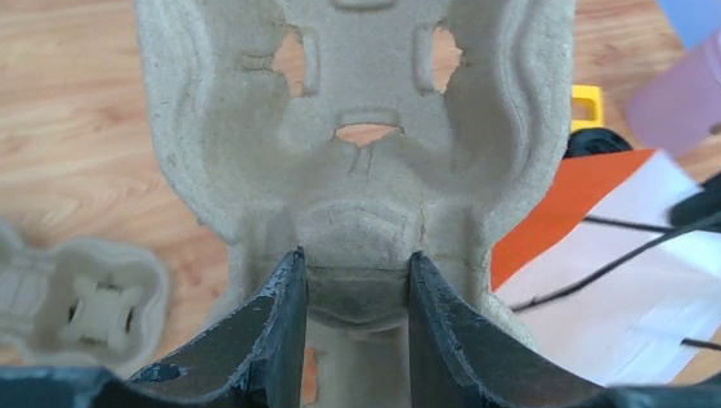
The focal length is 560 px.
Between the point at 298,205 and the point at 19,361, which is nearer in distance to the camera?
the point at 298,205

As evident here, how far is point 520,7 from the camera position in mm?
127

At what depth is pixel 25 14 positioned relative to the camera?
57.9 cm

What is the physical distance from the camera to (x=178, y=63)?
0.137 m

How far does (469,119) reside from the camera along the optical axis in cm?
14.7

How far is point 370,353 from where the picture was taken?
0.160 meters

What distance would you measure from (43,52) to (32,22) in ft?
0.126

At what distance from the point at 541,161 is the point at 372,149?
0.047m

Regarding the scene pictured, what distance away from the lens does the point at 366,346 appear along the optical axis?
16.0 cm

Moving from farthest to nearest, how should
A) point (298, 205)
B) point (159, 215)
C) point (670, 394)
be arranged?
point (159, 215) > point (298, 205) > point (670, 394)

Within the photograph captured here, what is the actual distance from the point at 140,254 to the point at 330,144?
0.334 meters

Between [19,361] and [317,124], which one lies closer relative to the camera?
[317,124]

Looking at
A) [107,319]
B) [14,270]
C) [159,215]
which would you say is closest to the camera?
[14,270]

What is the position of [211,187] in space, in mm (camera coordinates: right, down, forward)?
(-39, -4, 147)

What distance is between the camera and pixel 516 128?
134 millimetres

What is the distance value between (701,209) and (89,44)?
1.899 ft

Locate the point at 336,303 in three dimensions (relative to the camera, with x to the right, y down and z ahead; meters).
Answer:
(-0.006, 0.027, 0.150)

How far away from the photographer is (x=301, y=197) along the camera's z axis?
0.153 m

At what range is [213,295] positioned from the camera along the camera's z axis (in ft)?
1.719

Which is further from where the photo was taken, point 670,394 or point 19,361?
point 19,361

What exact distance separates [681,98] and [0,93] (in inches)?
29.82

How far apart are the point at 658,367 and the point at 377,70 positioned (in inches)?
11.13

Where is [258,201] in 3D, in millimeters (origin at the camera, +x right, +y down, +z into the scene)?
(-28, -1, 152)
